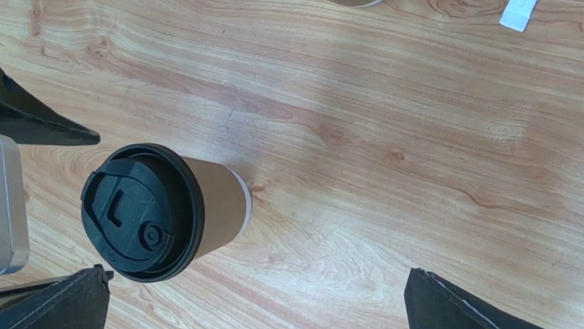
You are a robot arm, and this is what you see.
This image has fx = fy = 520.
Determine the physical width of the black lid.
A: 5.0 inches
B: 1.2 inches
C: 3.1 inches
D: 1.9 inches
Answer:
C: 3.1 inches
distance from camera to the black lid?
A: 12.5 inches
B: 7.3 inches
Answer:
A: 12.5 inches
